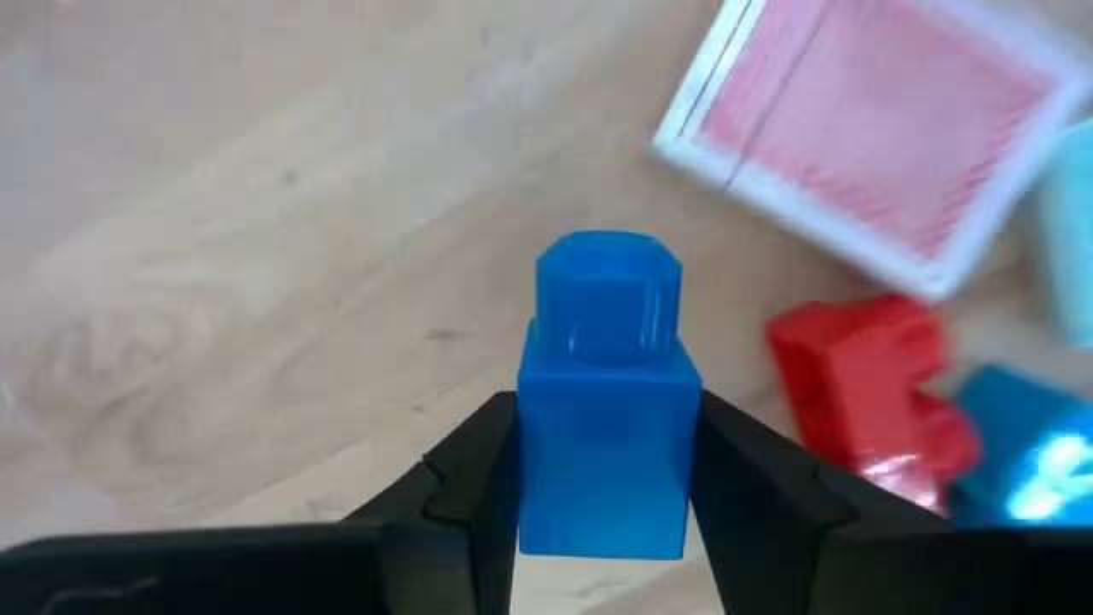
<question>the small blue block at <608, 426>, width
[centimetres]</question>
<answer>3.1 centimetres</answer>
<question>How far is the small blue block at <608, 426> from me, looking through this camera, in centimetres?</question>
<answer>9.7 centimetres</answer>
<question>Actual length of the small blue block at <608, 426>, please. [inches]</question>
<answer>2.4 inches</answer>
